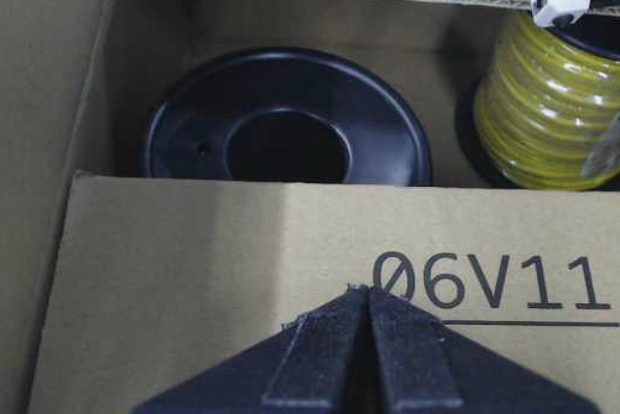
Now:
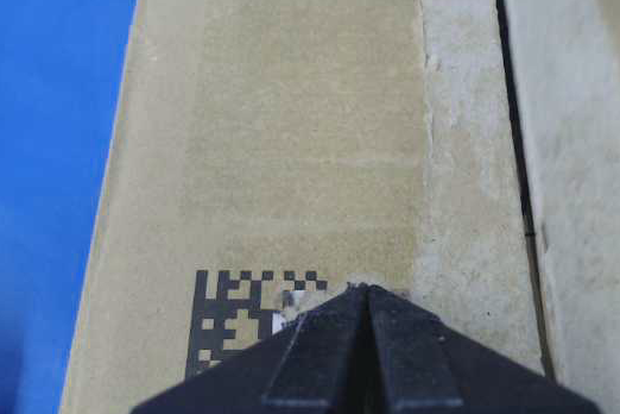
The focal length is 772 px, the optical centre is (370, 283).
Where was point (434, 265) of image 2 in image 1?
hidden
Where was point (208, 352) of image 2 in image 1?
out of view
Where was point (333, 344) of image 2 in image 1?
on the gripper
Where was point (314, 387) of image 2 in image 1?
on the gripper
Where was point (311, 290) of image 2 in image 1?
hidden
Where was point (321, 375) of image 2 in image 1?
on the gripper
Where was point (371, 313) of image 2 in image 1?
on the gripper
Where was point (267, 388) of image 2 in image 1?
on the gripper
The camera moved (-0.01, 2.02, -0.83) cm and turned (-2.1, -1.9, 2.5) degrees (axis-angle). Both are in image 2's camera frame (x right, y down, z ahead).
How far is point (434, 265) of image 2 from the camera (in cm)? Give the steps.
Match in image 1: hidden, so can't triangulate
Depth by eye ≈ 18.0 cm
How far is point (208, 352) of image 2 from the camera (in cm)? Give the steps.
Match in image 1: out of view, so can't triangulate
Depth by eye ≈ 16.8 cm
